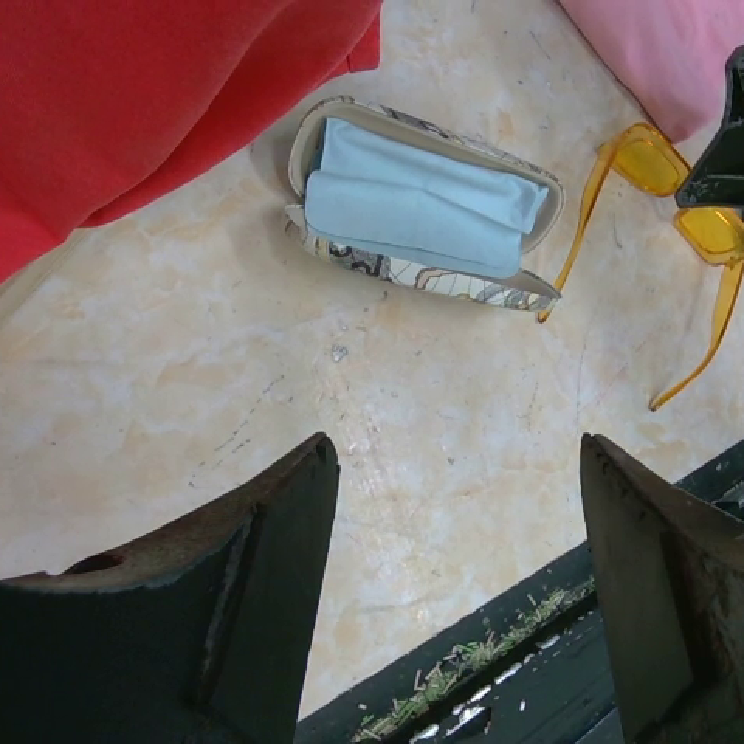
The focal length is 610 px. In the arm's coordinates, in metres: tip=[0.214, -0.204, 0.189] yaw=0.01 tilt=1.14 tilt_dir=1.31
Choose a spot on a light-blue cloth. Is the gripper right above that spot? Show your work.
Light-blue cloth: pixel (388, 197)
Where the gripper would land: (284, 473)
Offset right in the image ≈ 0.042 m
Offset up in the image ≈ 0.148 m
Image right, in the arm's axes = (cos(yaw), sin(yaw)) = (cos(0.01), sin(0.01)) = (1.000, 0.010)
Image up, in the arm's axes = (-sin(yaw), cos(yaw)) = (-0.010, 1.000)
Move = offset right · image right + offset up · image up = 0.042 · (1.000, 0.010) + 0.148 · (-0.010, 1.000) = (0.041, 0.148) m
New position = tip + move = (0.214, -0.204) + (0.041, 0.148) = (0.255, -0.056) m
Length of the move = √(0.041² + 0.148²) = 0.154 m
Lined up (within 0.02 m)? 0.154 ≥ 0.02, so no
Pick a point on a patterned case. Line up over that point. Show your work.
Patterned case: pixel (526, 290)
Where the gripper would land: (284, 473)
Offset right in the image ≈ 0.111 m
Offset up in the image ≈ 0.097 m
Image right, in the arm's axes = (cos(yaw), sin(yaw)) = (cos(0.01), sin(0.01)) = (1.000, 0.010)
Image up, in the arm's axes = (-sin(yaw), cos(yaw)) = (-0.010, 1.000)
Move = offset right · image right + offset up · image up = 0.111 · (1.000, 0.010) + 0.097 · (-0.010, 1.000) = (0.110, 0.098) m
New position = tip + move = (0.214, -0.204) + (0.110, 0.098) = (0.324, -0.106) m
Length of the move = √(0.110² + 0.098²) = 0.147 m
Lined up before moving (within 0.02 m)? 0.147 ≥ 0.02, so no
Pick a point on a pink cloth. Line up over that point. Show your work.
Pink cloth: pixel (667, 47)
Where the gripper would land: (284, 473)
Offset right in the image ≈ 0.261 m
Offset up in the image ≈ 0.322 m
Image right, in the arm's axes = (cos(yaw), sin(yaw)) = (cos(0.01), sin(0.01)) = (1.000, 0.010)
Image up, in the arm's axes = (-sin(yaw), cos(yaw)) = (-0.010, 1.000)
Move = offset right · image right + offset up · image up = 0.261 · (1.000, 0.010) + 0.322 · (-0.010, 1.000) = (0.258, 0.325) m
New position = tip + move = (0.214, -0.204) + (0.258, 0.325) = (0.472, 0.121) m
Length of the move = √(0.258² + 0.325²) = 0.415 m
Lined up before moving (within 0.02 m)? 0.415 ≥ 0.02, so no
